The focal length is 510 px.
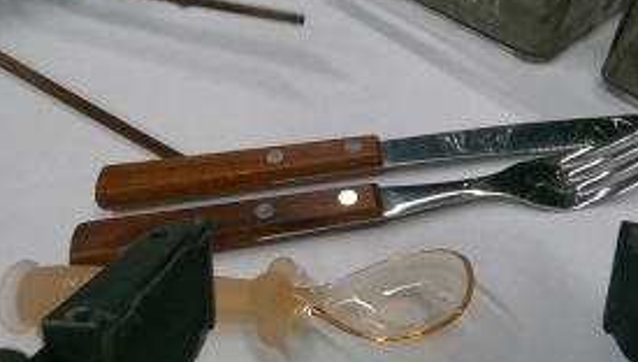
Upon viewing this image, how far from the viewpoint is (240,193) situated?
17.6cm

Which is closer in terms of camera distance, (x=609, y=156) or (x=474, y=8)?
(x=609, y=156)

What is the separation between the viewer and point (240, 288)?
139 mm

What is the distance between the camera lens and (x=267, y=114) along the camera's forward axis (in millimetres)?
206

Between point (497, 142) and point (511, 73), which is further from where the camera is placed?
point (511, 73)

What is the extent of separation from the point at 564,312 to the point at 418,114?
9.2 centimetres

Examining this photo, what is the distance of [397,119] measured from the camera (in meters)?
0.195

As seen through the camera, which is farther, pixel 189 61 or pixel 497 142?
pixel 189 61

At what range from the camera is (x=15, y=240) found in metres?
0.177

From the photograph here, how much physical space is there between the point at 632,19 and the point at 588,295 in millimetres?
103

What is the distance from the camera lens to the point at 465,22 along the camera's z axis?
230 millimetres

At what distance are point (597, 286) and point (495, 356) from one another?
3.8 centimetres

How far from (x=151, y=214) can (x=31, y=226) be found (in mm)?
49

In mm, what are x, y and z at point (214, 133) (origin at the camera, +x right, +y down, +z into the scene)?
(-40, -18, 202)

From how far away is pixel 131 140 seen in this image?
0.205 m

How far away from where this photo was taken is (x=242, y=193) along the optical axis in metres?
0.176

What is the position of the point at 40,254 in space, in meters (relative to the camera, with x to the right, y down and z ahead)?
(-0.091, 0.024, 0.171)
